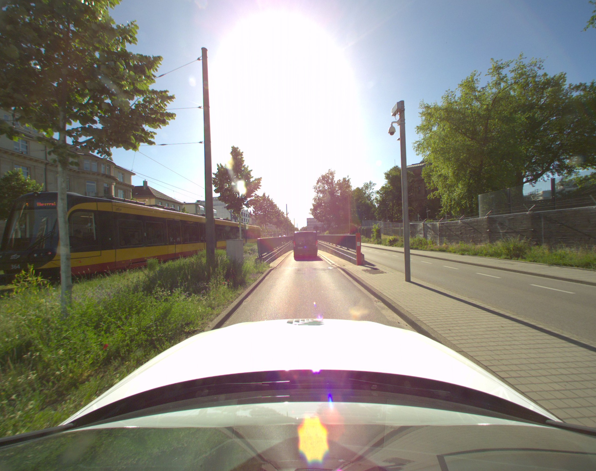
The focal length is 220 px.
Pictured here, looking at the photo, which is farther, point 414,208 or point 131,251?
point 414,208

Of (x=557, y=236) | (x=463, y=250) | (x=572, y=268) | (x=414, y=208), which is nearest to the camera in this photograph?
(x=572, y=268)

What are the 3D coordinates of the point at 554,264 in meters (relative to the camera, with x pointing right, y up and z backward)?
(9.96, -1.20, -8.81)

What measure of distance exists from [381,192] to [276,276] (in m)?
50.2

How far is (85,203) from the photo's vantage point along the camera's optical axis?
840cm

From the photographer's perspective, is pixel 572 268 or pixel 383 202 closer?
pixel 572 268

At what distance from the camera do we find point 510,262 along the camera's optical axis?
10.4 m

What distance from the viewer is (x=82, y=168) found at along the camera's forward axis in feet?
12.0

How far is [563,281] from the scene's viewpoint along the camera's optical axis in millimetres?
6819

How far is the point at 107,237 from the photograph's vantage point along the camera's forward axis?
9528 mm

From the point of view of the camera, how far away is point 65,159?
353cm

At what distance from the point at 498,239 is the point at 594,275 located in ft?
20.9

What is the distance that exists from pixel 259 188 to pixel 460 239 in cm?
1471

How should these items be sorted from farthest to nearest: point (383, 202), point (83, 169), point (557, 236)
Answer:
point (383, 202) > point (557, 236) > point (83, 169)

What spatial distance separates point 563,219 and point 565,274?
4286mm

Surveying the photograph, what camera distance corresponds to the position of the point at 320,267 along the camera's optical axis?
38.4ft

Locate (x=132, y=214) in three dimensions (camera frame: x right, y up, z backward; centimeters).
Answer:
(-812, 92, -1066)

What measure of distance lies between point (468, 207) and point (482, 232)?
21.0 m

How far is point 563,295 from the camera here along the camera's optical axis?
5315 mm

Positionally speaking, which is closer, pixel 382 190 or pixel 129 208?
pixel 129 208

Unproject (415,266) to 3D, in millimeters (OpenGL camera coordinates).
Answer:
(5312, -1486, -10421)

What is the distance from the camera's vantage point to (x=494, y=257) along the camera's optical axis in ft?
38.9

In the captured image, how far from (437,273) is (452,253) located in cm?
781
